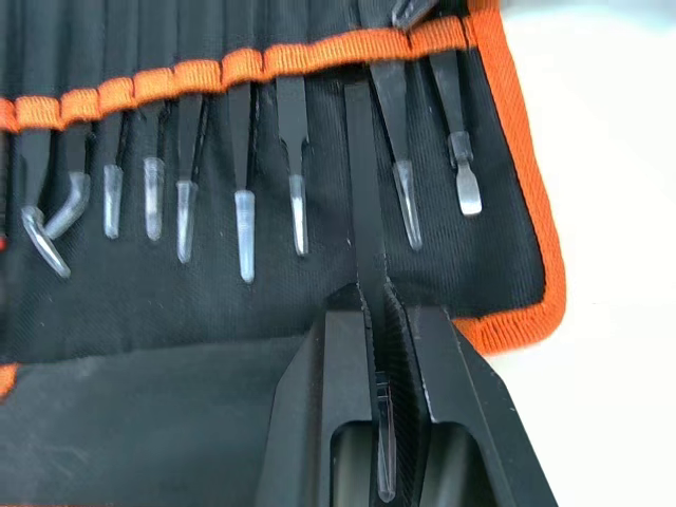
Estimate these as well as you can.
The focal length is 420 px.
Quick one: depth of the orange strip @ 317,52?
A. 12cm B. 7cm C. 4cm D. 3cm
Answer: A.
What's the 3D distance the tweezers @ 365,212 to the orange strip @ 317,52?
A. 2cm B. 5cm
Answer: B.
Depth reading at the tweezers @ 365,212?
A. 6cm B. 11cm
Answer: B.
